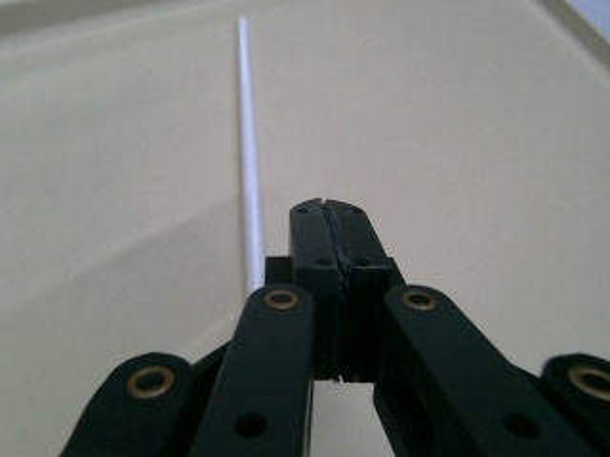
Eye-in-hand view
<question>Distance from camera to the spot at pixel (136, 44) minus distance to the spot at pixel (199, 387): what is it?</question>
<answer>Taking the spot at pixel (199, 387) as the reference, the spot at pixel (136, 44) is farther away by 8.6 cm.</answer>
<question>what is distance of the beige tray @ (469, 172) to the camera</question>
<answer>The beige tray @ (469, 172) is at a depth of 18.8 cm.</answer>
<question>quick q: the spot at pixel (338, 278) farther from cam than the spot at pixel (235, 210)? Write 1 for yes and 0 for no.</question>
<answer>0</answer>
